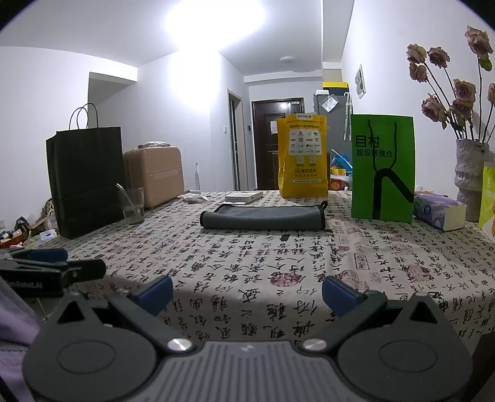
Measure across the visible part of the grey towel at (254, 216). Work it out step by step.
Physical size: about 28.9 cm
Endpoints: (199, 218), (324, 215)
Apparent size = sqrt((324 - 199)^2 + (218 - 215)^2) = 125 px
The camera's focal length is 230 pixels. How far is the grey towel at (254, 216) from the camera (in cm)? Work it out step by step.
Distance = focal length * physical size / apparent size = 230 * 28.9 / 125 = 53.2 cm
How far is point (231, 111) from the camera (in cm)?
378.2
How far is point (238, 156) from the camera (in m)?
4.398
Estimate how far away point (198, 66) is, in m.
2.772
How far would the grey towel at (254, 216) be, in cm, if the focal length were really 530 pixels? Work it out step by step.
Distance = focal length * physical size / apparent size = 530 * 28.9 / 125 = 122.5 cm
